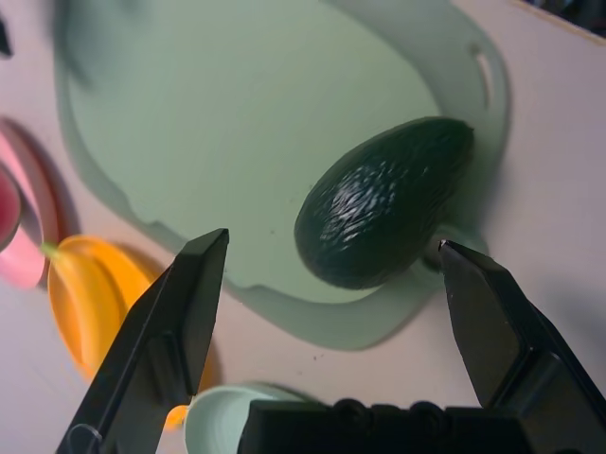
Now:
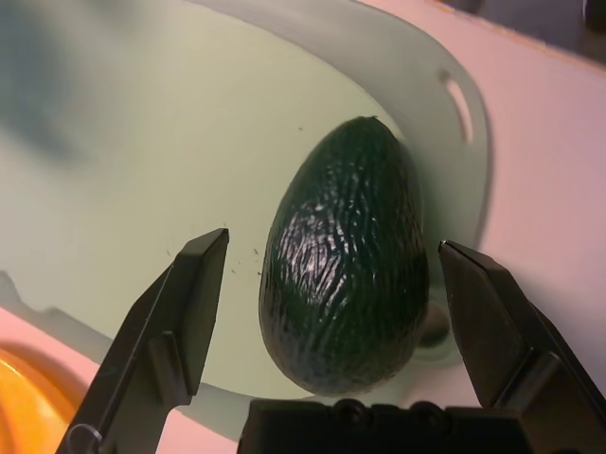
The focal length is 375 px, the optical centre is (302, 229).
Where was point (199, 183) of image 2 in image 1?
[270, 129]
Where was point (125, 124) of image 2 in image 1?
[214, 78]
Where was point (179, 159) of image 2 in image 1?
[255, 109]
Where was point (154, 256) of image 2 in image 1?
[234, 186]
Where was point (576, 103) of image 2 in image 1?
[585, 78]
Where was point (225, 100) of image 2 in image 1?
[294, 62]
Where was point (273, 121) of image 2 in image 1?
[331, 82]
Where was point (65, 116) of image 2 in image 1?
[168, 69]
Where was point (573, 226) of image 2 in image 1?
[568, 183]
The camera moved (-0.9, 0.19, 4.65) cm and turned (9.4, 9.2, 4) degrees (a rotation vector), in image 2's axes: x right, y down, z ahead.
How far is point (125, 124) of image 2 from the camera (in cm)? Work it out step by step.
Match in image 1: (214, 78)
Lens distortion: small
Without the rotation = (214, 78) rotated by (-9.4, -9.2, -4) degrees = (145, 148)
Disparity in y = 148 - 124 = 24 px
Pixels from centre = 148 - 229 = -81 px
Depth = (focal length * move down - pixels from centre * move ahead) / disparity = (375 * 0.19 - (-81) * 4.65) / 24 = (71.25 - (-376.65)) / 24 = 447.9 / 24 = 18.7 cm
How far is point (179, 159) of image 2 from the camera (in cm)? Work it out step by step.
Match in image 1: (255, 109)
Lens distortion: small
Without the rotation = (255, 109) rotated by (-9.4, -9.2, -4) degrees = (189, 177)
Disparity in y = 177 - 159 = 18 px
Pixels from centre = 177 - 229 = -52 px
Depth = (focal length * move down - pixels from centre * move ahead) / disparity = (375 * 0.19 - (-52) * 4.65) / 18 = (71.25 - (-241.8)) / 18 = 313.05 / 18 = 17.4 cm
